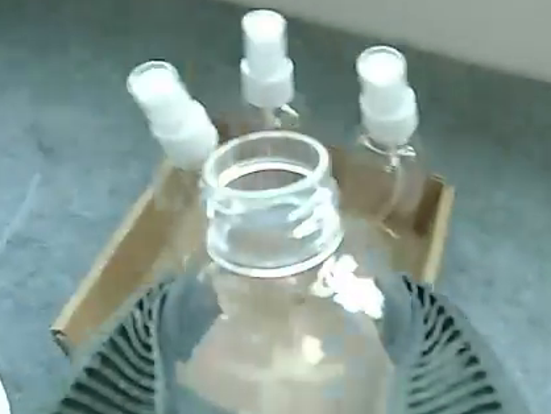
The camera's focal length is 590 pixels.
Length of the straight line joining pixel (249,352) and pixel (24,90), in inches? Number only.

15.3

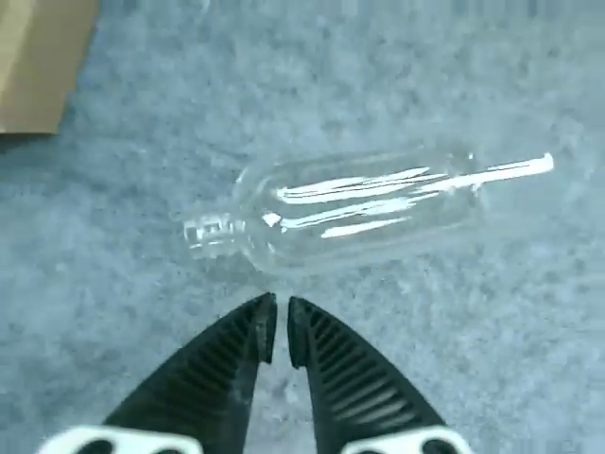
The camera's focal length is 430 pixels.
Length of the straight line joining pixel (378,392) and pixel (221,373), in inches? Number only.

1.3

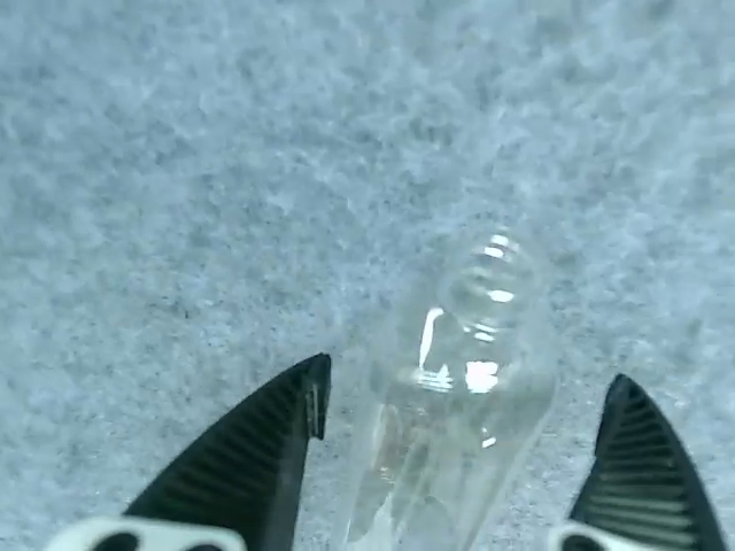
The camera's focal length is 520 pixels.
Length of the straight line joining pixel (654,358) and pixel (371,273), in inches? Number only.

3.0

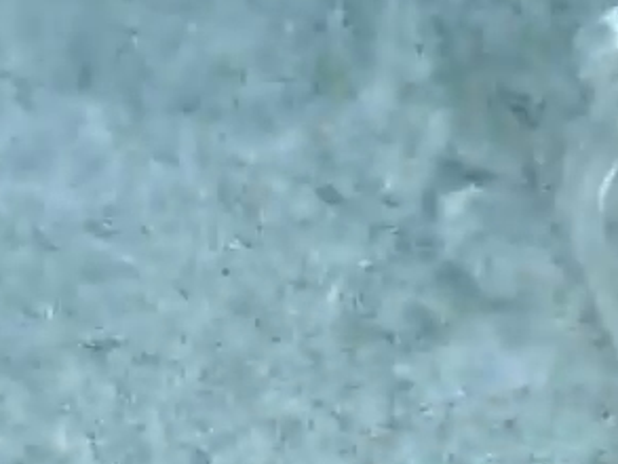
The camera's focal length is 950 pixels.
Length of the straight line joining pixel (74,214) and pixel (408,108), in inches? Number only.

2.5

